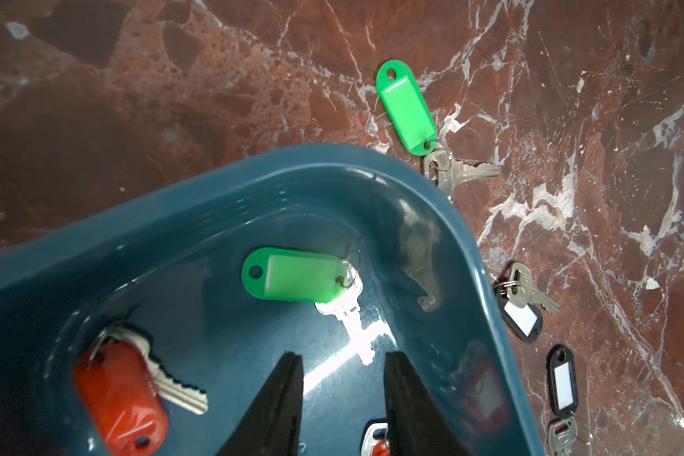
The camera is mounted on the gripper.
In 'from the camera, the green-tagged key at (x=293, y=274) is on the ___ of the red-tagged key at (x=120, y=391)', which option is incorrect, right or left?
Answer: Left.
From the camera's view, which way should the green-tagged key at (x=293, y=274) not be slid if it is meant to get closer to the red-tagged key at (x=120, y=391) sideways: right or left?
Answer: Right.
